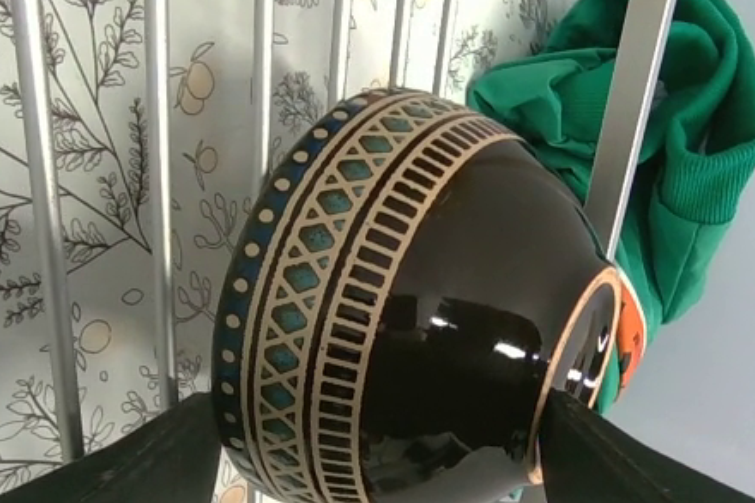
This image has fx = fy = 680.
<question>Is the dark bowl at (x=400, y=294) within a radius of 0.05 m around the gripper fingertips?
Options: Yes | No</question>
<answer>Yes</answer>
